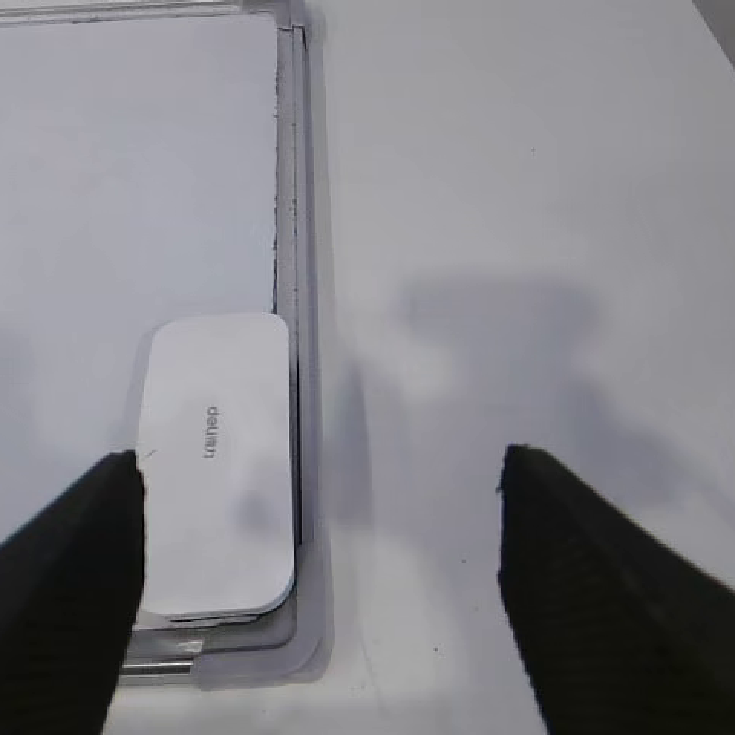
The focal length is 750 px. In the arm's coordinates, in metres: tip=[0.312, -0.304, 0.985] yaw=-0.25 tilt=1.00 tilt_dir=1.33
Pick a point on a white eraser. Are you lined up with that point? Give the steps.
White eraser: pixel (216, 443)
Spot straight below the gripper: (322, 685)
Offset right in the picture: about -0.041 m
Offset up in the picture: about 0.083 m
Picture right, in the arm's axes = (cos(yaw), sin(yaw)) = (cos(-0.25), sin(-0.25)) = (0.969, -0.247)
Picture up, in the arm's axes = (-sin(yaw), cos(yaw)) = (0.247, 0.969)
Move = offset right * picture right + offset up * picture up = -0.041 * (0.969, -0.247) + 0.083 * (0.247, 0.969) = (-0.019, 0.091) m
Target = tip + move = (0.312, -0.304) + (-0.019, 0.091) = (0.293, -0.213) m
Length of the move = sqrt((-0.019)^2 + 0.091^2) = 0.093 m
Lined up (within 0.02 m)? 0.093 >= 0.02, so no
